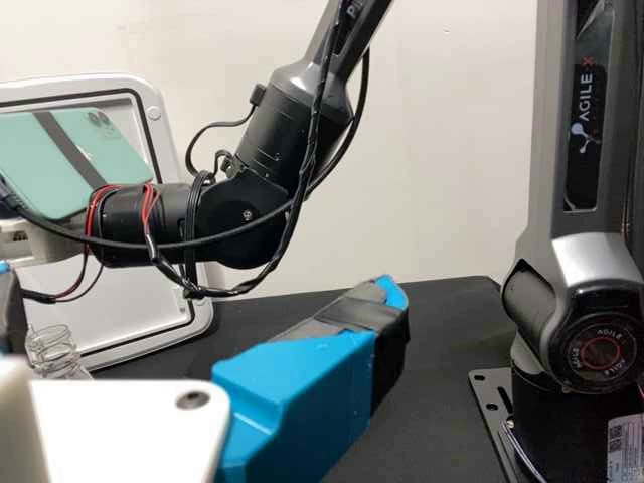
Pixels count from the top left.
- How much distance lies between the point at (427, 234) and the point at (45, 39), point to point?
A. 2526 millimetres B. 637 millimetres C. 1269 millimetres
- B. 637 millimetres
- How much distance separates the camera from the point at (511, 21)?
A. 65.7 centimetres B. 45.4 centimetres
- A. 65.7 centimetres
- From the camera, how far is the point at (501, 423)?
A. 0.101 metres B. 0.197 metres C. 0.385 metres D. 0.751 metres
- C. 0.385 metres
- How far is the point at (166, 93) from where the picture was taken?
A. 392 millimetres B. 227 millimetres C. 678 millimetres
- C. 678 millimetres
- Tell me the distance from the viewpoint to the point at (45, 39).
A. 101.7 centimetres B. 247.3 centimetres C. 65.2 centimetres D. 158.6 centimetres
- C. 65.2 centimetres
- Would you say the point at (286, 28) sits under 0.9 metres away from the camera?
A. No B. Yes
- B. Yes
